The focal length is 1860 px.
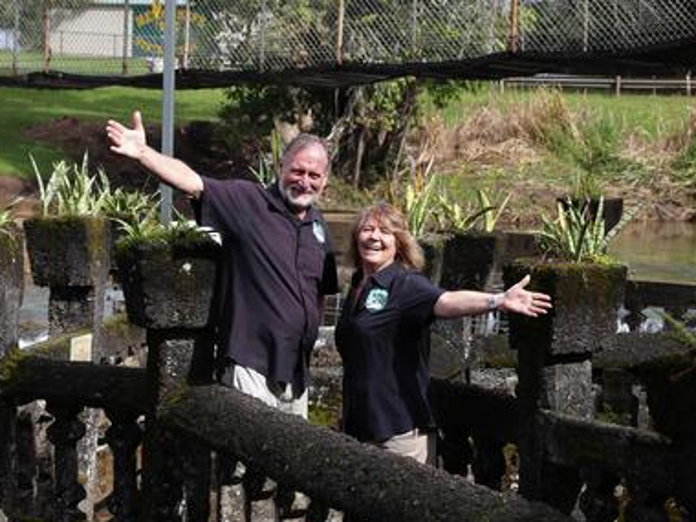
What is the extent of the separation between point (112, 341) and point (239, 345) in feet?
12.4

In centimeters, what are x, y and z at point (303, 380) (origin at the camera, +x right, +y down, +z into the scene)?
(-17, 46, 719)

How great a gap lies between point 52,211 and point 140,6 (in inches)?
605

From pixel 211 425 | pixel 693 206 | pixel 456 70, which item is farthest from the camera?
pixel 693 206

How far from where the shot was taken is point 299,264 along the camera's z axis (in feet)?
23.3

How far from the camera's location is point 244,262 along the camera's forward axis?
699 centimetres

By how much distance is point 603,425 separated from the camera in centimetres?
622

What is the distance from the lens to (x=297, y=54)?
23004 mm

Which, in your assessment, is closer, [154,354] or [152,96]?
[154,354]

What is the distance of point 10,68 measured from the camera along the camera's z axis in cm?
2606

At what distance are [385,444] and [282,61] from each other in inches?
657

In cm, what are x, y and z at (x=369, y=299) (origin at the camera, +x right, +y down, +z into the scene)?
(8, 14, 678)

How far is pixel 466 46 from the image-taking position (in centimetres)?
2114

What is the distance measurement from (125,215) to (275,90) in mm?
22469

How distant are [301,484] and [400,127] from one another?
27.2m

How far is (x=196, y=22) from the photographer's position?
79.2 ft

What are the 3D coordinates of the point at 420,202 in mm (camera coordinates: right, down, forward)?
(368, -299, 9479)

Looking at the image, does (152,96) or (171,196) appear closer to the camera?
(171,196)

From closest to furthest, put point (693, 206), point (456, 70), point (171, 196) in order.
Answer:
point (171, 196) → point (456, 70) → point (693, 206)

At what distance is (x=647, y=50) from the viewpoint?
1845 cm

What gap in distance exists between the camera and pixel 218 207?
6945 mm

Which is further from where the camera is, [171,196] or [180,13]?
[180,13]

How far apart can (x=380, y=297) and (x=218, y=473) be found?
866 millimetres
